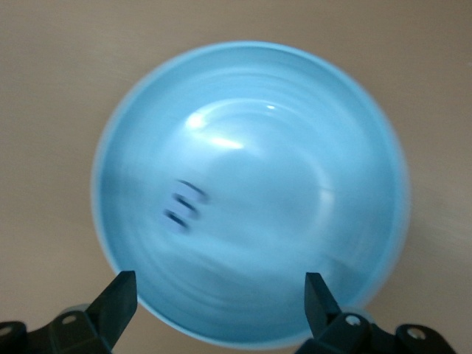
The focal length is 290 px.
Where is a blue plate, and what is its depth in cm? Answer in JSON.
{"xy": [295, 147], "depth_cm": 19.8}
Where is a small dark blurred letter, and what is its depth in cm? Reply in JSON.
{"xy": [184, 206], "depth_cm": 20.3}
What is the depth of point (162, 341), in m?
0.226
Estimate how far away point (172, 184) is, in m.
0.205
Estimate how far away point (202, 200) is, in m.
0.206
